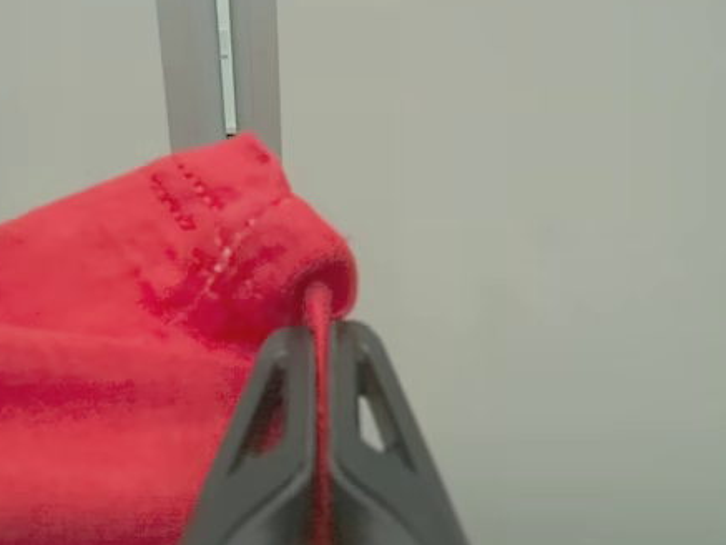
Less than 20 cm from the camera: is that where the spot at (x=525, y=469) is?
nope
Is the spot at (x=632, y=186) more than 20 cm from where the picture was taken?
yep
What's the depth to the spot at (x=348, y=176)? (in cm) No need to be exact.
49 cm
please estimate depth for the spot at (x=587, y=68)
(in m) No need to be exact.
0.46 m
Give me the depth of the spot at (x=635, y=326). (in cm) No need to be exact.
50 cm
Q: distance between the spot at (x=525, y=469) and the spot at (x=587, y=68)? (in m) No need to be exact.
0.26 m
